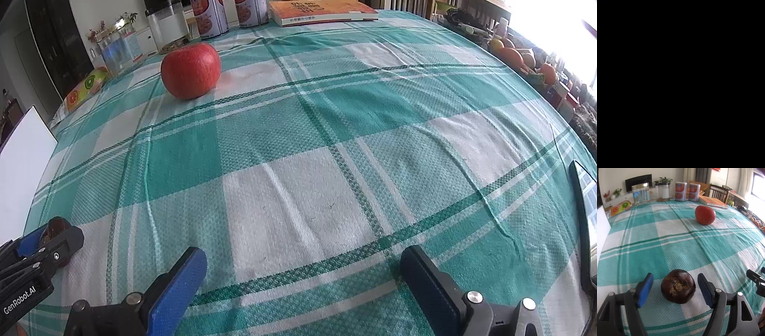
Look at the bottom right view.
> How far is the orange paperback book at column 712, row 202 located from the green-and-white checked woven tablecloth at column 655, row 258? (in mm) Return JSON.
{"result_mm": 488}
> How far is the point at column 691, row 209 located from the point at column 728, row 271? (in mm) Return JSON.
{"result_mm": 299}
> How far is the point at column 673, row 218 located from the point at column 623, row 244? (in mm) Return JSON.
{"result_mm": 174}
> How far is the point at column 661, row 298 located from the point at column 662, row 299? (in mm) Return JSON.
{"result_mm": 3}
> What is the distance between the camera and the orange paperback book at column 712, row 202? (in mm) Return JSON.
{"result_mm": 406}
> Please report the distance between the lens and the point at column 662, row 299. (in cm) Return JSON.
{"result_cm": 10.1}
